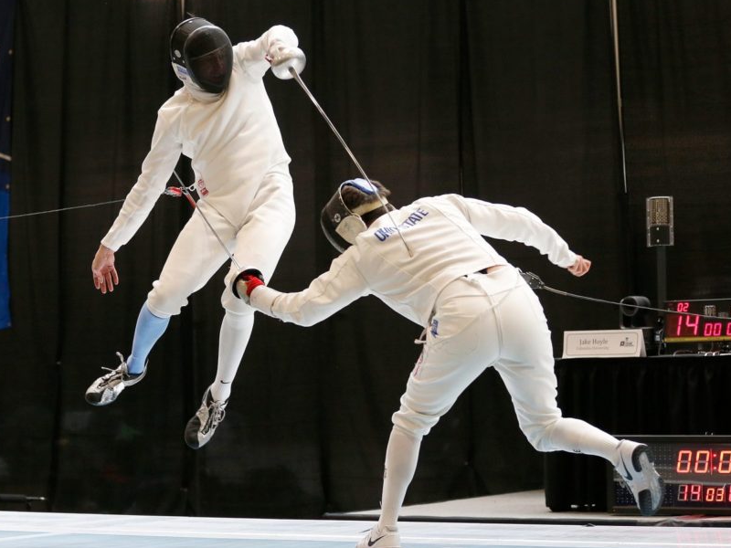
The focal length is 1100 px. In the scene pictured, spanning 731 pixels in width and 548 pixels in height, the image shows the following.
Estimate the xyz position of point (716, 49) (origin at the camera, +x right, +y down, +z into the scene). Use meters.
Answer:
(1.93, -1.23, 6.11)

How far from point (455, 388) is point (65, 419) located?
4719 mm

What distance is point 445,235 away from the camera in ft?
10.9

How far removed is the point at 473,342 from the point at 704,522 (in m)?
1.87

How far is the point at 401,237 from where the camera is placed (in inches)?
129

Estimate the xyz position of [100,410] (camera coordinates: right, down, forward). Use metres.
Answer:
(-1.76, 0.91, 7.29)

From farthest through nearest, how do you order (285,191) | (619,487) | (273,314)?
(619,487)
(285,191)
(273,314)

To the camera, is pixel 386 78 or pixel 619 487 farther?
pixel 386 78

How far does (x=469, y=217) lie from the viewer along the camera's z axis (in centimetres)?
345

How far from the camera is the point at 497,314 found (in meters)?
3.17

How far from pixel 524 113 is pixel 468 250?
331 centimetres

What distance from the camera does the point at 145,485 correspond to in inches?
282

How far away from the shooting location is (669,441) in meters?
4.73

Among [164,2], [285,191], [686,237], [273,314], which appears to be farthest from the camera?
[164,2]

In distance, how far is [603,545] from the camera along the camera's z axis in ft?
11.7

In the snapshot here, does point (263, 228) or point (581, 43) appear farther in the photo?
point (581, 43)

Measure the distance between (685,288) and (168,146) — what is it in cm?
332

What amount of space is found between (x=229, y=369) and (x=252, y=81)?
1.07 meters

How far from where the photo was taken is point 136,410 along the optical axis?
7.16 metres

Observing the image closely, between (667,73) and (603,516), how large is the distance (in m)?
2.61

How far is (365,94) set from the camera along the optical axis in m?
6.76

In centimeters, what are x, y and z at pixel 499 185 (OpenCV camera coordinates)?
(78, -52, 648)

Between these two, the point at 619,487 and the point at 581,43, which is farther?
the point at 581,43
